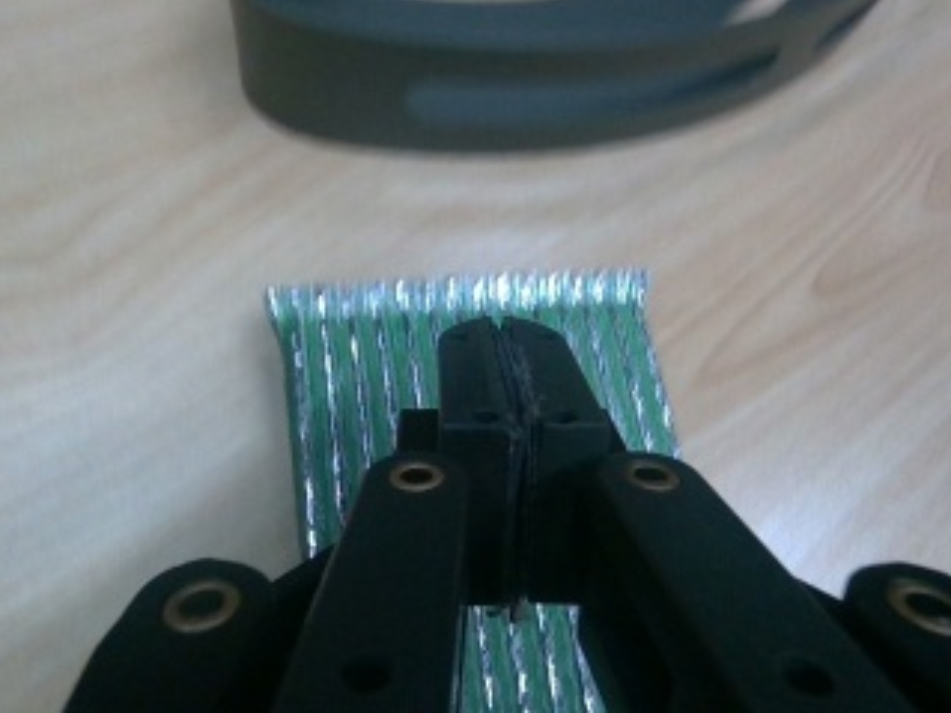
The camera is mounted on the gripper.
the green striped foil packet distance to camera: 0.158 m
